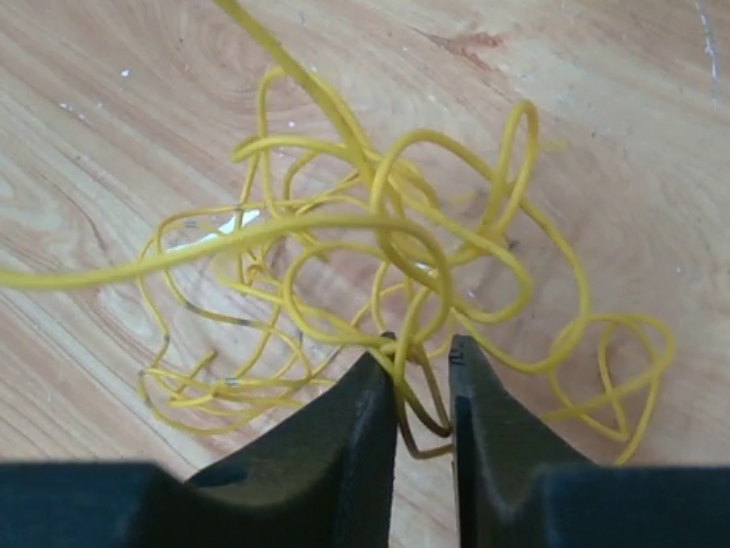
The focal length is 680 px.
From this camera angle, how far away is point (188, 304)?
221mm

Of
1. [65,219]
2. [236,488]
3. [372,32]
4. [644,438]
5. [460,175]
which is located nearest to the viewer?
[236,488]

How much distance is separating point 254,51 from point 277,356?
0.339 ft

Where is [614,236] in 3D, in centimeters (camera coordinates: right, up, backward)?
(6.9, 1.0, -17.9)

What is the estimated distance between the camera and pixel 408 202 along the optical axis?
19.6 centimetres

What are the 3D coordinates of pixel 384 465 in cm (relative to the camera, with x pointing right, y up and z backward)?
(0.4, -3.2, -11.4)

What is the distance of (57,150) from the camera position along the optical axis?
25.3 centimetres

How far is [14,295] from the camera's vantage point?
9.67 inches

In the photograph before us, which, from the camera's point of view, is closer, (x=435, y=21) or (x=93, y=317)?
(x=435, y=21)

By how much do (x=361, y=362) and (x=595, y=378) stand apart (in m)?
0.079

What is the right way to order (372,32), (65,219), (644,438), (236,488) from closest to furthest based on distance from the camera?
(236,488)
(644,438)
(372,32)
(65,219)

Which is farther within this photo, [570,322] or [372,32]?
[372,32]

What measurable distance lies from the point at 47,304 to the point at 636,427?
19.1cm

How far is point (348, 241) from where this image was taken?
0.673ft

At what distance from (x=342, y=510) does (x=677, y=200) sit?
142mm

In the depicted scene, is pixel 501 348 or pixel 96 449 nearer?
pixel 501 348

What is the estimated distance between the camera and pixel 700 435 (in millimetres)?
162

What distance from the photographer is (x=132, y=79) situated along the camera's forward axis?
24.8 centimetres

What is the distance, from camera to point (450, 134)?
0.662 feet

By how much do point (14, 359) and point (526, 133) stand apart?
0.182 meters

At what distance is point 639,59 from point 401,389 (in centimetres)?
12.0

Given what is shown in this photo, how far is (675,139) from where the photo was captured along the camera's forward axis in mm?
178

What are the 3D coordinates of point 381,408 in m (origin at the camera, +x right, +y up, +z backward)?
(0.003, -0.021, -0.107)
